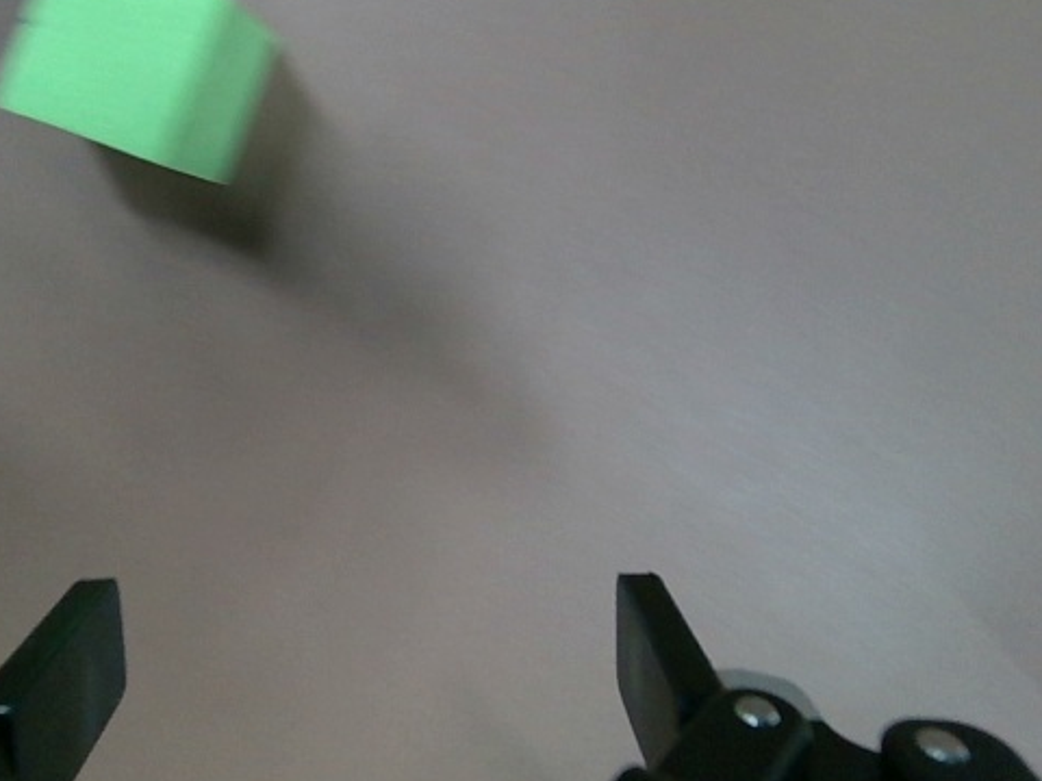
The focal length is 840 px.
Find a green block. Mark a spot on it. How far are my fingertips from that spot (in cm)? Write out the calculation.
Where the fingertips would meet: at (370, 589), depth ≈ 16.4 cm
Green block: at (133, 57), depth ≈ 26.9 cm
Ahead = object depth − fingertip depth = 26.9 − 16.4 = 10.5 cm
Right of the fingertips ≈ -8.3 cm
Down from the fingertips ≈ -13.2 cm
Total distance = √(ahead² + right² + down²) = √(10.5² + (-8.3)² + (-13.2)²) = 18.8 cm
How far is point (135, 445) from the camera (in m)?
0.328
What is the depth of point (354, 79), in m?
0.323
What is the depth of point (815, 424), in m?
0.305
